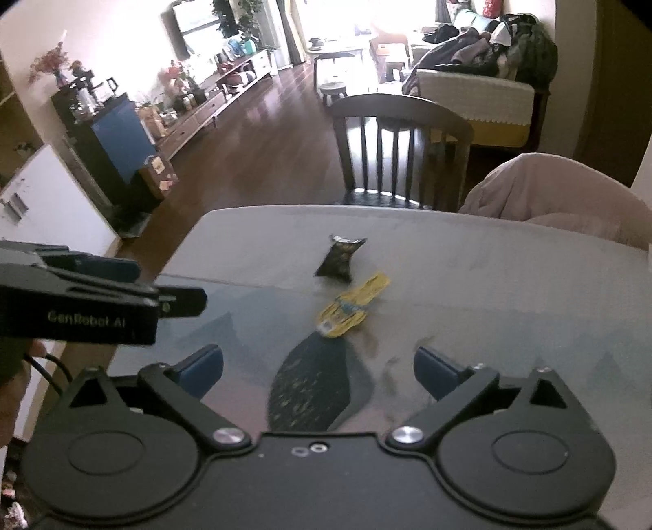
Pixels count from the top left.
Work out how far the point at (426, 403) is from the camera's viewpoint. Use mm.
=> 327 mm.
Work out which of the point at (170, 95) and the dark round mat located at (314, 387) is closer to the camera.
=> The dark round mat located at (314, 387).
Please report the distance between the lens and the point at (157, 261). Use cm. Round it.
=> 175 cm.
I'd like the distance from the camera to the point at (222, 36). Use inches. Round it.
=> 112 in.
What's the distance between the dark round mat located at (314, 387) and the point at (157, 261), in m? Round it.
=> 1.75 m.
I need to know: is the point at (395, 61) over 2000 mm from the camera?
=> Yes.
